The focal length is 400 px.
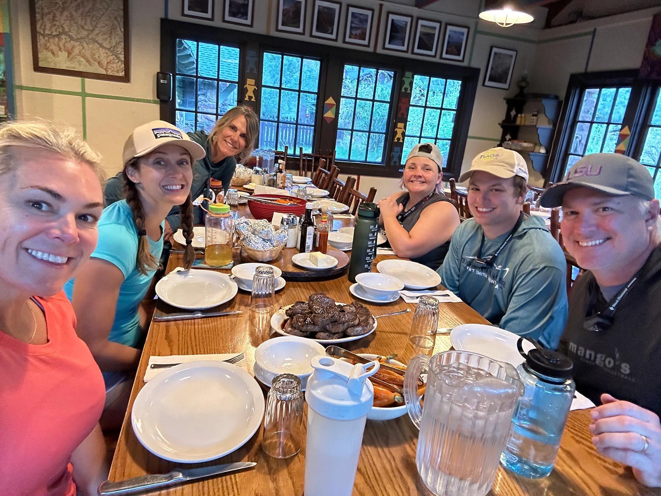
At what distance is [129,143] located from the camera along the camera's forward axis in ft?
4.99

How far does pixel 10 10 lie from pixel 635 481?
6142 mm

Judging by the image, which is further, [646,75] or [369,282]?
[646,75]

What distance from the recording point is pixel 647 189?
1134 mm

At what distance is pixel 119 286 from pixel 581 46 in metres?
6.22

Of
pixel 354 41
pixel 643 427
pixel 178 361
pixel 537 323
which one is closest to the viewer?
pixel 643 427

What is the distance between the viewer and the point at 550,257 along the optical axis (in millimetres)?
1553

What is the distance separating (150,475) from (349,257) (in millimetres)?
1395

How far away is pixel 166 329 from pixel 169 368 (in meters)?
0.25

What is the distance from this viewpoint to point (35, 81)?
183 inches

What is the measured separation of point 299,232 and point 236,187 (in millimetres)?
1946

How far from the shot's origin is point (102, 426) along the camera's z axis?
51.8 inches

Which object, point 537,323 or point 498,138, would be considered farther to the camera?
point 498,138

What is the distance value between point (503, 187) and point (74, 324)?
1.64 meters

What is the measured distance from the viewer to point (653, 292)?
1106 millimetres

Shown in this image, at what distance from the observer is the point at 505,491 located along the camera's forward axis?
73 cm

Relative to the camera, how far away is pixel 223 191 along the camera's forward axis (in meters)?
3.13

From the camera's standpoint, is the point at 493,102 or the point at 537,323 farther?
the point at 493,102

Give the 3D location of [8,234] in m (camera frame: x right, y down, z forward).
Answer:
(-0.59, -0.02, 0.73)

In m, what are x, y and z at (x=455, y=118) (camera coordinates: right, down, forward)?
(1.91, -1.97, 6.13)

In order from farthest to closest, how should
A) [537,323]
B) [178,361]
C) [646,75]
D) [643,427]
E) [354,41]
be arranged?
1. [354,41]
2. [646,75]
3. [537,323]
4. [178,361]
5. [643,427]

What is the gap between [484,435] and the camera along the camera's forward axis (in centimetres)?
65

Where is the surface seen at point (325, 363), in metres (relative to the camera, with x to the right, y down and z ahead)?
(-0.01, 0.18, 0.63)
